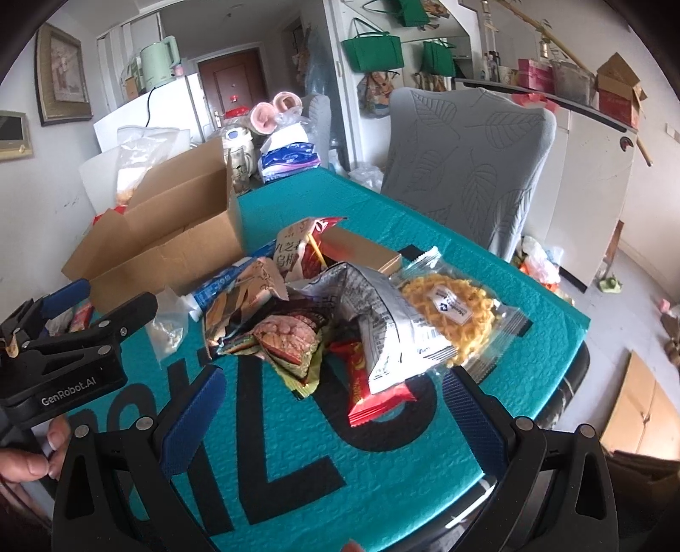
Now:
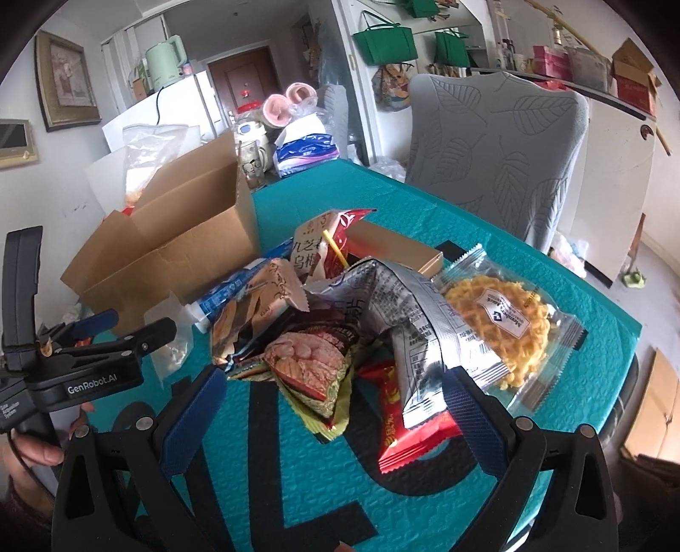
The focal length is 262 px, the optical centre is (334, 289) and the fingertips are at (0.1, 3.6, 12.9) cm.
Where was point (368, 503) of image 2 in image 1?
[337, 457]
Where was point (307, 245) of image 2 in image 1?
[287, 246]
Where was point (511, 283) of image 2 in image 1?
[459, 280]
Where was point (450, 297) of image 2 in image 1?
[405, 291]
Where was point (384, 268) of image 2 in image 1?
[353, 269]
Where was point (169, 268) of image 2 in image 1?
[166, 264]
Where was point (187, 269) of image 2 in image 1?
[182, 265]
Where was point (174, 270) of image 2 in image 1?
[170, 266]
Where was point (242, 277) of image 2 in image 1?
[231, 273]
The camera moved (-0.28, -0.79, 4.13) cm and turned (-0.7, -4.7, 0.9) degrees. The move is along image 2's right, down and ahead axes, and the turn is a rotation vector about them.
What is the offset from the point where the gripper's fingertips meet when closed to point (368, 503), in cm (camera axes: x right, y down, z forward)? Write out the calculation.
Match in image 1: (337, 457)
Lens distortion: too large to triangulate
Depth ≈ 10.8 cm
Right of the camera ≈ 1.9 cm
Down from the camera ≈ 11.8 cm
From the fingertips = (right, down, depth) - fingertips = (1.9, 11.8, 10.8) - (0.1, 3.6, 12.9) = (1.8, 8.2, -2.1) cm
Between the fingers? no
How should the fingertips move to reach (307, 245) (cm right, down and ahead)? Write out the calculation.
Match in image 1: (287, 246)
Lens distortion: small
With the camera's turn undone = (287, 246) rotated by (0.7, 4.7, -0.9) degrees = (308, 244)
Shift in x = 308 - 307 = 1 px, too small to triangulate
Depth ≈ 22.5 cm
Right of the camera = (x - centre x) * depth / focal length = (307 - 334) * 22.5 / 262 = -2.3 cm
Down from the camera = (y - centre y) * depth / focal length = (245 - 289) * 22.5 / 262 = -3.8 cm
From the fingertips = (right, down, depth) - fingertips = (-2.3, -3.8, 22.5) - (0.1, 3.6, 12.9) = (-2.4, -7.4, 9.6) cm
Between the fingers? no
